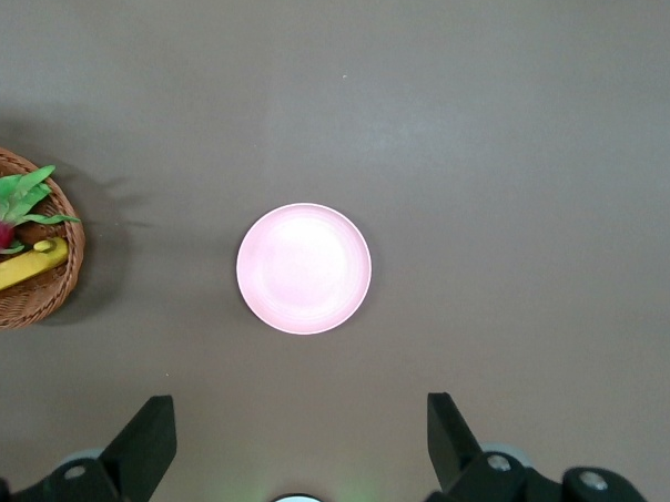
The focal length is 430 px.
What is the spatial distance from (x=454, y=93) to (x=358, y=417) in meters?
0.522

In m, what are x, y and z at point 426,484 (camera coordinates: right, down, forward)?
(0.153, 0.393, 0.721)

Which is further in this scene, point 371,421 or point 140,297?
point 371,421

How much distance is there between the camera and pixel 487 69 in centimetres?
62.1

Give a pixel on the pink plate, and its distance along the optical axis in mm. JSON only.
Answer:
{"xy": [305, 268], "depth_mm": 645}

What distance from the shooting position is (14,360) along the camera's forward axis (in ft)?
2.147

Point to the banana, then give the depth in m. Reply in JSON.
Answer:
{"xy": [17, 268], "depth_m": 0.569}

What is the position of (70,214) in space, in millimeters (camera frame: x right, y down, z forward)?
(-349, -48, 557)

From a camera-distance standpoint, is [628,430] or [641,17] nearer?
[641,17]

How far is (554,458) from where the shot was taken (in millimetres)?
725

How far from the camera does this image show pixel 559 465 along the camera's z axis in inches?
28.65

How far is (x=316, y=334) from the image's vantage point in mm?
670

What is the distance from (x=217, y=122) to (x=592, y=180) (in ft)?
1.870

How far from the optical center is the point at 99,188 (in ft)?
2.034

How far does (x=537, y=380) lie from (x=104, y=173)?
74.6 cm

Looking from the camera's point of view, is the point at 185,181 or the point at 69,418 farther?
the point at 69,418

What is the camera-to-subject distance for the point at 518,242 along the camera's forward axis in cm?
66.4

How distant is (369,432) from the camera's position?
0.701 metres

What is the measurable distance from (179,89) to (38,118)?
8.11 inches
